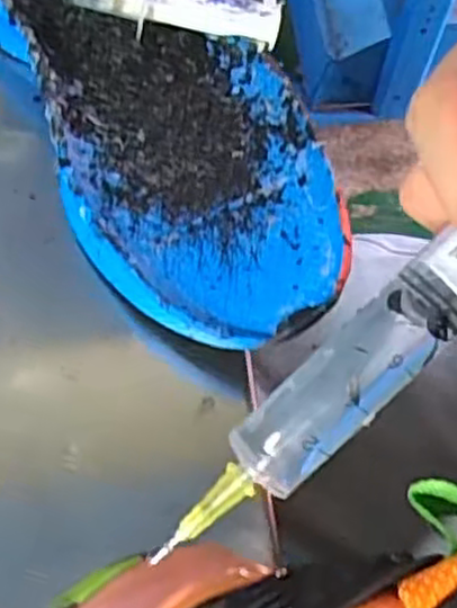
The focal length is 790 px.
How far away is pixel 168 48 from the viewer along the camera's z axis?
0.322 meters

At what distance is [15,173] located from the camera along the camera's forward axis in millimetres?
314

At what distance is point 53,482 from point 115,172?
113mm

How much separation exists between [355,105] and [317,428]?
1.042m

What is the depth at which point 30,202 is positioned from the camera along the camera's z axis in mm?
308

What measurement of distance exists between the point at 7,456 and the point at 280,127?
0.159 metres

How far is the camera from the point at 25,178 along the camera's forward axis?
0.313m

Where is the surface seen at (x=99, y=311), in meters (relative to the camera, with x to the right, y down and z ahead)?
(-0.047, 0.002, 0.289)

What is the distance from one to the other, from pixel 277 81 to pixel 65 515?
0.180 m

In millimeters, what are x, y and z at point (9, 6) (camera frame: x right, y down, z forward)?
(-87, -119, 301)

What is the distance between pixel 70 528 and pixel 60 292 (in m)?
0.082

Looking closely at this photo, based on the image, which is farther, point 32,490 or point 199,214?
point 199,214

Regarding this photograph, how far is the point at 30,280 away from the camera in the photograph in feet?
0.967

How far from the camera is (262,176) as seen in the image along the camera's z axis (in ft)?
0.993

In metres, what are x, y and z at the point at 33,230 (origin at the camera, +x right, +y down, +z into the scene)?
(-0.076, -0.029, 0.305)

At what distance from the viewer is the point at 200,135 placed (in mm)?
308

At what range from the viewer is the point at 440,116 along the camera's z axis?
152 millimetres

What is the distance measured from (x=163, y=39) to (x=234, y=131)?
5.3 centimetres

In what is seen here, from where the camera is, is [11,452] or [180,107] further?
[180,107]

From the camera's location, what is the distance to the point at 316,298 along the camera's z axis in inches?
10.86
